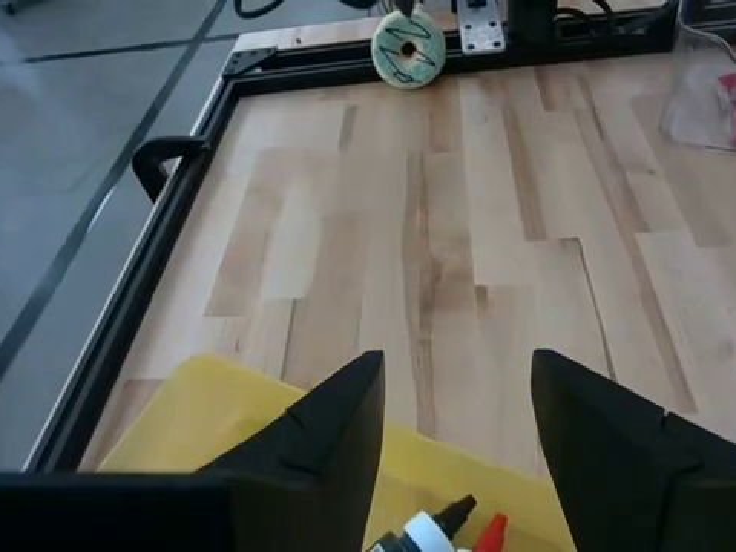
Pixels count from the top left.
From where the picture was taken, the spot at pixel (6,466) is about 143cm away.
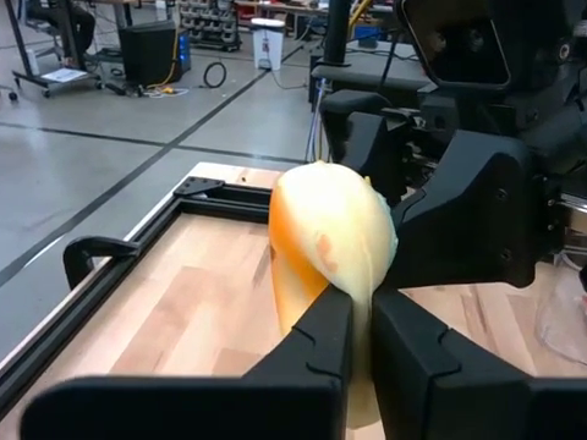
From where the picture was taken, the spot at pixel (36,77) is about 401cm away.
